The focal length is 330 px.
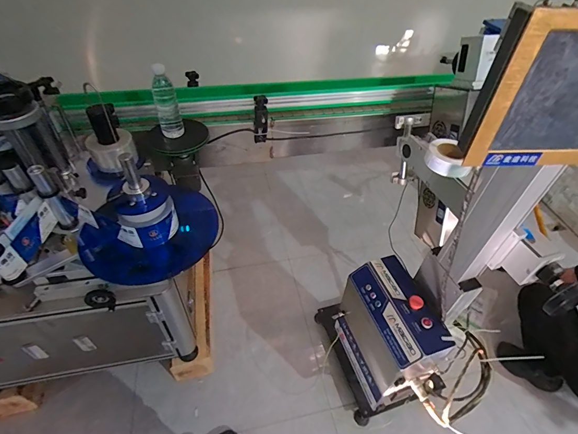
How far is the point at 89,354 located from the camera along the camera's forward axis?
1.218 m

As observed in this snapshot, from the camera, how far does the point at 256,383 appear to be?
58.58 inches

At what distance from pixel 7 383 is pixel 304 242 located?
1.470 metres

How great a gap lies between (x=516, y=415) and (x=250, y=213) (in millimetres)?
1659

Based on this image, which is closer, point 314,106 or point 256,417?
point 314,106

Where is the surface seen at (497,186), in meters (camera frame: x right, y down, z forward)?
(0.453, -0.066, 0.719)

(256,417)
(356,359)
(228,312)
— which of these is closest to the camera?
(356,359)

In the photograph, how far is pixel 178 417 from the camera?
140.7cm

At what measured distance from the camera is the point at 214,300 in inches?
67.78

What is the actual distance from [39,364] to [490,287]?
208.4 cm

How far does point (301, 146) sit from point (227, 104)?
1.060 feet

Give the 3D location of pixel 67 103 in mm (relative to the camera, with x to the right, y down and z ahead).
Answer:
(-667, -343, 1016)

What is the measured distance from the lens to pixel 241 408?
4.643 ft

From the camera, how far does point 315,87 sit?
1.203 metres

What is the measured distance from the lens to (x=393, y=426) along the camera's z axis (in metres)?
1.377

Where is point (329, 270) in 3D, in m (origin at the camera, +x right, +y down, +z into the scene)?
(0.233, 0.304, 1.893)

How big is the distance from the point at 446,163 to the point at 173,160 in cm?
80.7

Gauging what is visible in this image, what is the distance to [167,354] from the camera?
1319 mm

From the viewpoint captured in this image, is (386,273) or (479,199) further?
(386,273)

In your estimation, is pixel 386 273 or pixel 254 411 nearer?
pixel 386 273

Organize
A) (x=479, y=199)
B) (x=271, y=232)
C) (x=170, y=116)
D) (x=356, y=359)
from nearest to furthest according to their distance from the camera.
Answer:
(x=479, y=199), (x=170, y=116), (x=356, y=359), (x=271, y=232)

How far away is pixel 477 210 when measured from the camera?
779 mm

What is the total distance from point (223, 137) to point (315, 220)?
1086 mm
